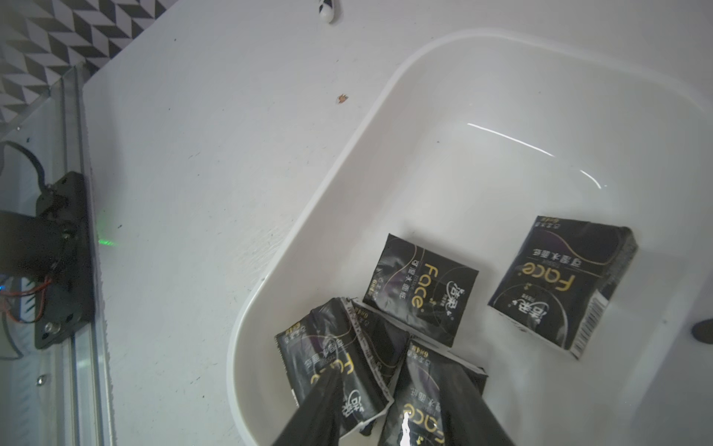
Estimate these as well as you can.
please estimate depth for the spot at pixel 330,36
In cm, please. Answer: 26.9 cm
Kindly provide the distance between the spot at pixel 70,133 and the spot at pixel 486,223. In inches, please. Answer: 22.4 in
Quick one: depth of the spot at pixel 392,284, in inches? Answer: 6.6 in
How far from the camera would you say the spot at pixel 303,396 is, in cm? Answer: 14.3 cm
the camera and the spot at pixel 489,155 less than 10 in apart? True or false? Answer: True
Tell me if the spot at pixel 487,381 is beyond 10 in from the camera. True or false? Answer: False
